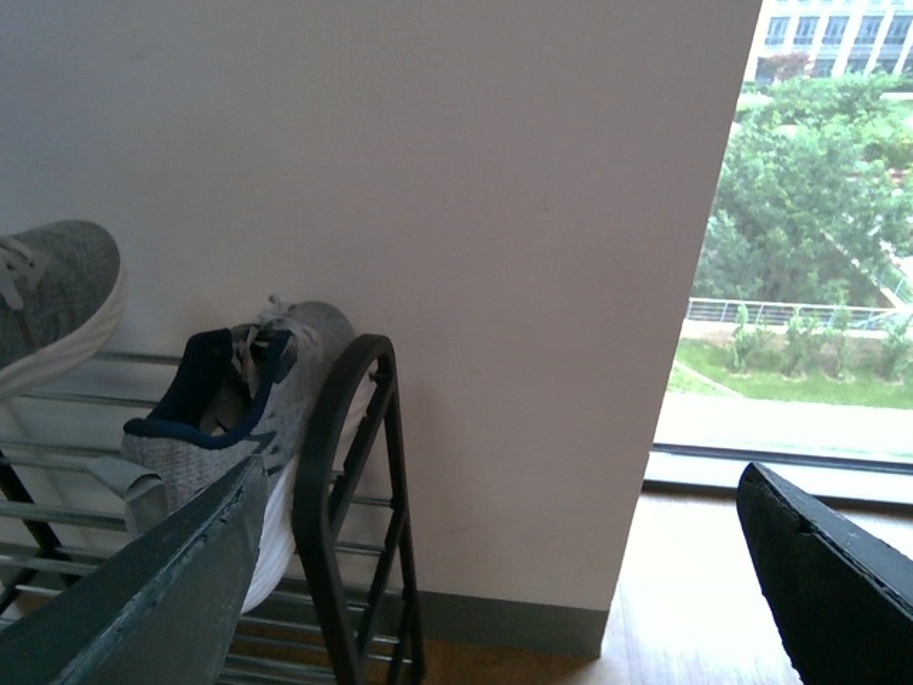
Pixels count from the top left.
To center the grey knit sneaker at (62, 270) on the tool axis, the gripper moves 0.269 metres left and 0.071 metres down.
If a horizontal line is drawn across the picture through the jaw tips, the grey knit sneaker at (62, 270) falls above it.
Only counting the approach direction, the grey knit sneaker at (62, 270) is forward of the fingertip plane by 0.270 metres.
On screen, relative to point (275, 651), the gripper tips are higher.
